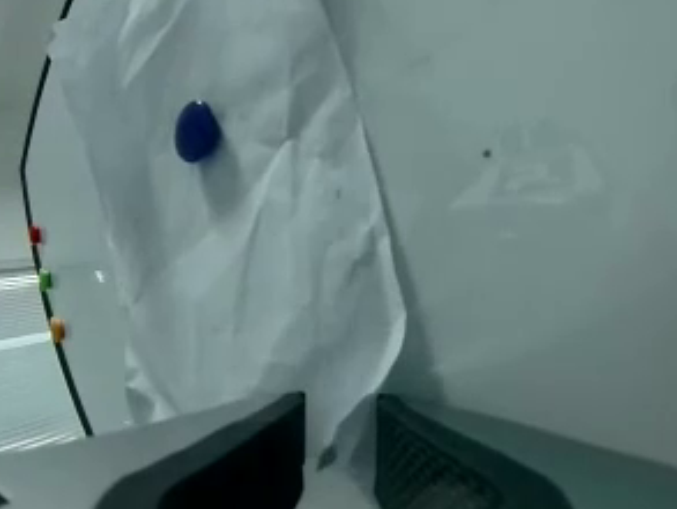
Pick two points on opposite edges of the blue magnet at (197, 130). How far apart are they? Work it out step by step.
True span ≈ 2.8 cm
Edge pixels: (197, 102), (197, 163)
Span in the image = 163 - 102 = 61 px
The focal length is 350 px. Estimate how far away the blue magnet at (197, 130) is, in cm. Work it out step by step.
Distance from the camera = focal length · true span / span in the image = 350 · 2.8 / 61 = 16.1 cm
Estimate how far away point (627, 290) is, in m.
0.071
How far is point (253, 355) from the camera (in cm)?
14.0
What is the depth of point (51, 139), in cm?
33.5
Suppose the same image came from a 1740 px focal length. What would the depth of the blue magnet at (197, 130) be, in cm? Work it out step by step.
Distance from the camera = focal length · true span / span in the image = 1740 · 2.8 / 61 = 79.9 cm
